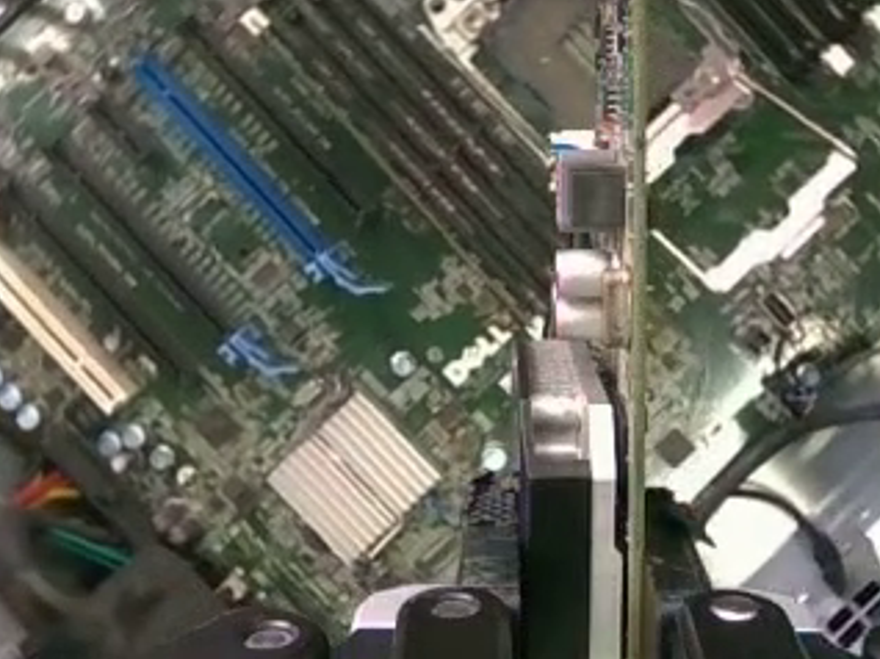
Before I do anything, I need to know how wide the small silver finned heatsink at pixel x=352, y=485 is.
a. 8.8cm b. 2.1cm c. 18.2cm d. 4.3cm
d
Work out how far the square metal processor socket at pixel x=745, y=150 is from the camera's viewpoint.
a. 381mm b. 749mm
a
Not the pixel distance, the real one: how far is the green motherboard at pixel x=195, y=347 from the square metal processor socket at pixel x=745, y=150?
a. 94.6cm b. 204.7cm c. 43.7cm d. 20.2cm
d
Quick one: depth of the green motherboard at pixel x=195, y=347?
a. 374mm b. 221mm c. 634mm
a
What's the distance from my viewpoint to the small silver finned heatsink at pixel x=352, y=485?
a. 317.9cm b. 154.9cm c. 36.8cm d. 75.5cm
c
